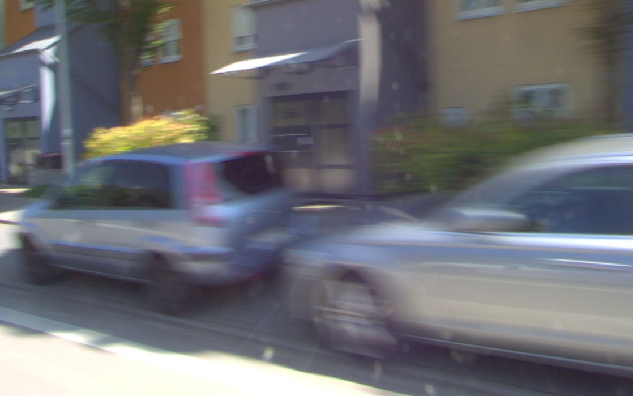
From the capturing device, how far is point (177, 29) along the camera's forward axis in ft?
56.0

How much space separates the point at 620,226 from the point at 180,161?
3.86 m

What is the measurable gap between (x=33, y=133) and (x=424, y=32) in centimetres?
1262

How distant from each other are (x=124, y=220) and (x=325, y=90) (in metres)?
6.10

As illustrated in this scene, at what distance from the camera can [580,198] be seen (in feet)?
14.4

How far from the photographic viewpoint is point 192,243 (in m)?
5.17

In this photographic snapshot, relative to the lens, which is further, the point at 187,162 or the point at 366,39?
the point at 366,39

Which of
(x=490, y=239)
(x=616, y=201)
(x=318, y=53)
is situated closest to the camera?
(x=616, y=201)

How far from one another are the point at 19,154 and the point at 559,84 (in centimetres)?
1617

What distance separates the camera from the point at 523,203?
4.17m

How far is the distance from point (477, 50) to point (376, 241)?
8.80 meters

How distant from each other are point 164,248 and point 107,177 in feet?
3.82

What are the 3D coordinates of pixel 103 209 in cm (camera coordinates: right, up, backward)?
(-217, -10, -589)

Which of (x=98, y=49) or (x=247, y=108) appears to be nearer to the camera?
(x=247, y=108)

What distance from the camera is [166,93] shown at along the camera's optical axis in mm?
17616

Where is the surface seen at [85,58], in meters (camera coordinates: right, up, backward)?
(-7.30, 4.27, -17.88)

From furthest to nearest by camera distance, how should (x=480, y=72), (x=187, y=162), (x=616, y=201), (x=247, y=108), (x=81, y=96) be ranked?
(x=81, y=96)
(x=247, y=108)
(x=480, y=72)
(x=187, y=162)
(x=616, y=201)

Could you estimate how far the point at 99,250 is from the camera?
5.92m

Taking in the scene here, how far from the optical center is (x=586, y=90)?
10364 millimetres

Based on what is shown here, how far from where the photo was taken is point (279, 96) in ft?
38.3

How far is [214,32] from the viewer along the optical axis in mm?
16079

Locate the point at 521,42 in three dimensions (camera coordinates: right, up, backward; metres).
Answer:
(4.21, 3.06, -10.99)

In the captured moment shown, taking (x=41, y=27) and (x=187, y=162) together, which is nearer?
(x=187, y=162)
